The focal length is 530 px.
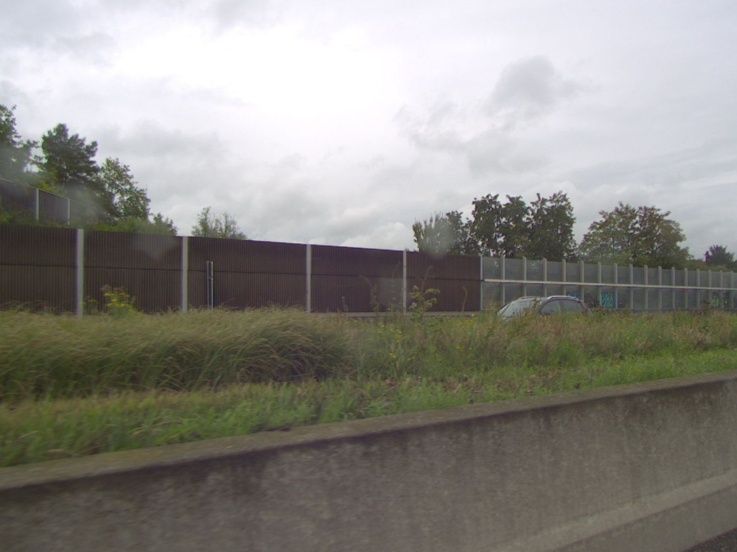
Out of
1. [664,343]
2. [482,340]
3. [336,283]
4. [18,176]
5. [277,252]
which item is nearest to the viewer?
[482,340]

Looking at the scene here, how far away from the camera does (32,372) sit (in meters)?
2.89

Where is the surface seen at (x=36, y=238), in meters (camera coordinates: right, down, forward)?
(-12.30, -1.35, 18.79)

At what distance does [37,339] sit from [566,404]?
3069 mm

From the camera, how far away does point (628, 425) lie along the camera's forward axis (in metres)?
3.19

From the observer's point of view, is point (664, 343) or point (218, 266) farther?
point (218, 266)

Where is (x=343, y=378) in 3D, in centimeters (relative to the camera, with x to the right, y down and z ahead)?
(-18, 72, 386)

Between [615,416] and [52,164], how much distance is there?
177 feet

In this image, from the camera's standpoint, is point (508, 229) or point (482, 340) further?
point (508, 229)

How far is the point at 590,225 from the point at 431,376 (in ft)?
208

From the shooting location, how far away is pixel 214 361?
354 cm

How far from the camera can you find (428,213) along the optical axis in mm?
39290

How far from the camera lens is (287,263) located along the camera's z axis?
24729 millimetres

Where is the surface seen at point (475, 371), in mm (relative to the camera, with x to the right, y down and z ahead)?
(857, 746, 4296)

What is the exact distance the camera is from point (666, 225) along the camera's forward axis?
57.5 m

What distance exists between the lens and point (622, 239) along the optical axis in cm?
5901

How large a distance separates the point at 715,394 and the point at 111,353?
13.5ft

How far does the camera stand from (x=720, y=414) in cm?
376

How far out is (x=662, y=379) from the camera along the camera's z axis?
359cm

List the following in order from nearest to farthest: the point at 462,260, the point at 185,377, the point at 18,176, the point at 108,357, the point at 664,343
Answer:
the point at 108,357 < the point at 185,377 < the point at 664,343 < the point at 462,260 < the point at 18,176

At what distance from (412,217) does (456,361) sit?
36.9m

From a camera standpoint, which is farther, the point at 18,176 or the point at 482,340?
the point at 18,176

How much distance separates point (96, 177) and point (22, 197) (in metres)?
22.3
